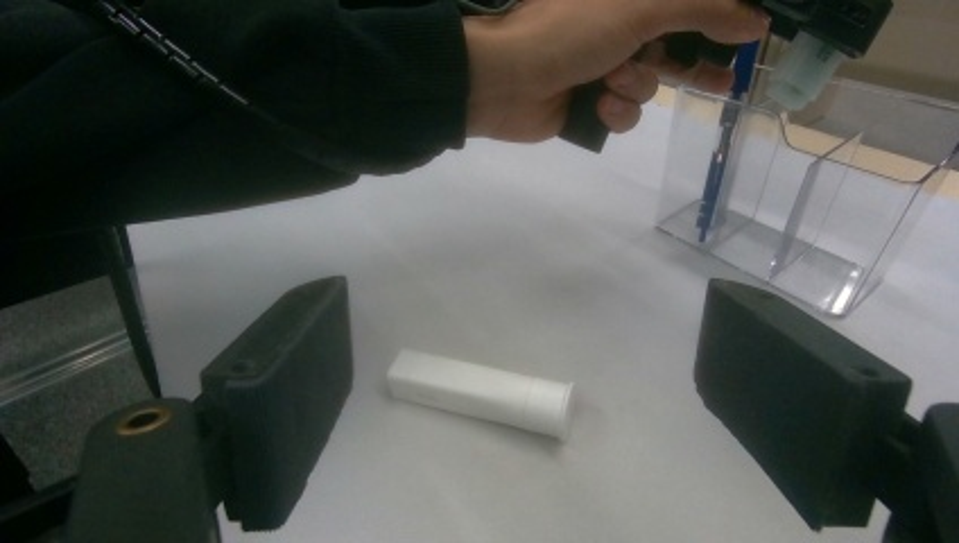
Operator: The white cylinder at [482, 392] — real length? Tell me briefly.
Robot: Best guess, 8.9 cm.
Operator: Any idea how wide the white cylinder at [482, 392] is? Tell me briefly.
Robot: Close to 2.4 cm.
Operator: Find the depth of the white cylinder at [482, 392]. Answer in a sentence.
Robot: It's about 22.5 cm away.
